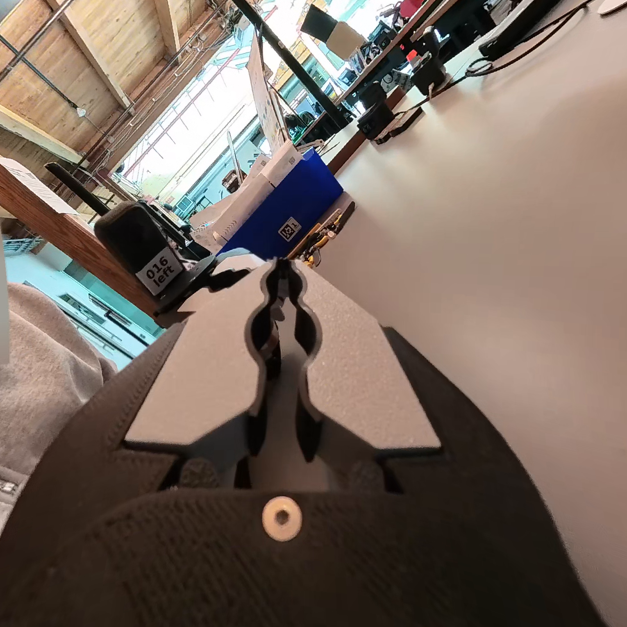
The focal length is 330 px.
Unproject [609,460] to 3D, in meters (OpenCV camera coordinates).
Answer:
(0.093, 0.046, 0.119)

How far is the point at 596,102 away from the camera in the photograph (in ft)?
0.804

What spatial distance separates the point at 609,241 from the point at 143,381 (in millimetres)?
207

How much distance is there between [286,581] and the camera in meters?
0.046

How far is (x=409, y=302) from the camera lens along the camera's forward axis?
0.823ft

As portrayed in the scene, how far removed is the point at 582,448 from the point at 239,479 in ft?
0.700

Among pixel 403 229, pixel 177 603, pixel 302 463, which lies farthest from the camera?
pixel 403 229

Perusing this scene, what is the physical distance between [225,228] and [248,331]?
1.852 ft

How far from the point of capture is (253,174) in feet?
2.535

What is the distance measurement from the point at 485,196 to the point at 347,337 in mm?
240

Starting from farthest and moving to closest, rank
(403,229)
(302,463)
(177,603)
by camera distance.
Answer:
1. (403,229)
2. (302,463)
3. (177,603)

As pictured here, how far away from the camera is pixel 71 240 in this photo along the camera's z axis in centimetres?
168.0

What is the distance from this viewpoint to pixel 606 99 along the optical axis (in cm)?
23.8

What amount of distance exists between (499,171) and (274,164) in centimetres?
40.8

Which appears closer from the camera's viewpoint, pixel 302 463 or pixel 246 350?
pixel 246 350

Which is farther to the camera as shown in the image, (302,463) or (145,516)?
(302,463)

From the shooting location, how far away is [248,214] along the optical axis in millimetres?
607

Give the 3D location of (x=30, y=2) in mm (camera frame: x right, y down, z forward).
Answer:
(-2622, -2883, 2608)

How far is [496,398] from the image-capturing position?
158 millimetres

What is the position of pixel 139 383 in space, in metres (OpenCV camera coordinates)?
(-0.041, 0.016, 0.074)

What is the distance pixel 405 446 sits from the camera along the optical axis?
0.068m

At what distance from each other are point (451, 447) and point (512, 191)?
24.1cm
